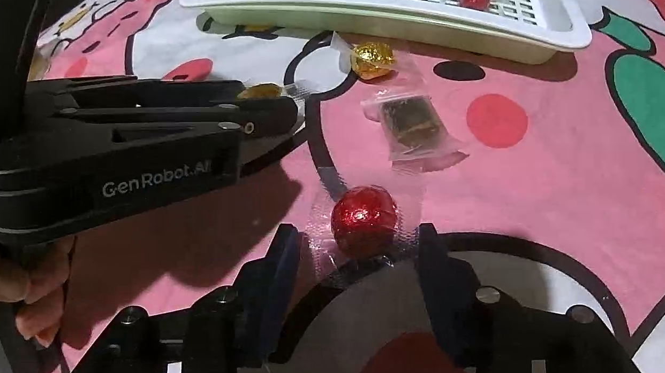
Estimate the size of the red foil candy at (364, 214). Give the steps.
Actual size ≈ 2.7 cm
Edges: (361, 186), (369, 258)
Size in the image = sqrt((369 - 361)^2 + (258 - 186)^2) = 72 px
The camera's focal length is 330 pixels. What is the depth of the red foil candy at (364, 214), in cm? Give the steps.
Depth = focal length * actual size / size in the image = 330 * 2.7 / 72 = 12.4 cm
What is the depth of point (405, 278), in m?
0.117
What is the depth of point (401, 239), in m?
0.128
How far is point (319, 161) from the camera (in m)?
0.156
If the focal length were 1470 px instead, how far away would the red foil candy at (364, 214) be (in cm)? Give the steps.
Depth = focal length * actual size / size in the image = 1470 * 2.7 / 72 = 55.1 cm
